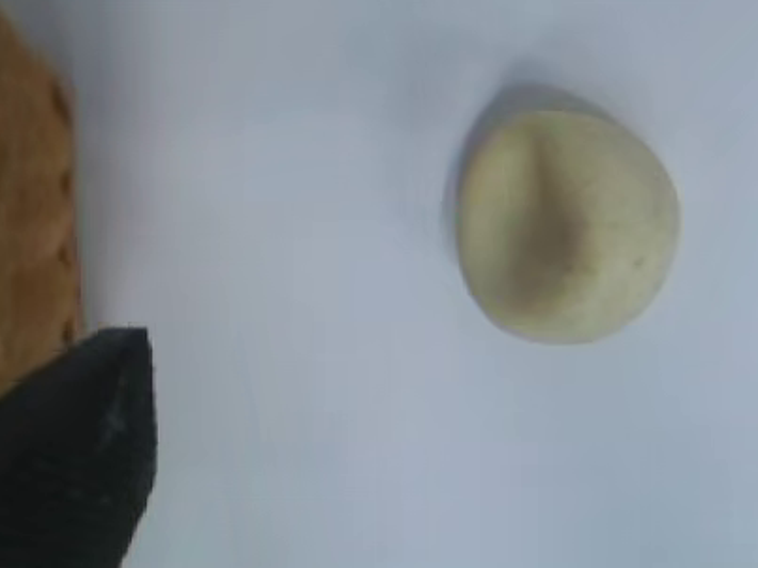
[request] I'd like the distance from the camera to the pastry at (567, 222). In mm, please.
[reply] 273 mm
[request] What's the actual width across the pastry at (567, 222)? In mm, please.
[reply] 67 mm
